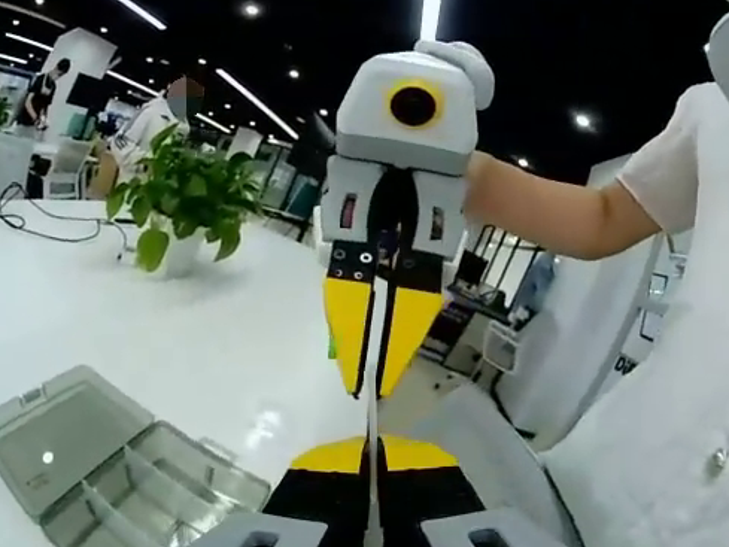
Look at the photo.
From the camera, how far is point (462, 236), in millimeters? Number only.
156
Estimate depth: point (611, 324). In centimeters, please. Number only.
160.7
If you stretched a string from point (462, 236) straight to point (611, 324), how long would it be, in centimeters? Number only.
218.9
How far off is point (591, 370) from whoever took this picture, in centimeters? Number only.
162.6
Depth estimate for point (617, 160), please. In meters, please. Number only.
2.335
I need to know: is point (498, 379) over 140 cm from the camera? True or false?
true
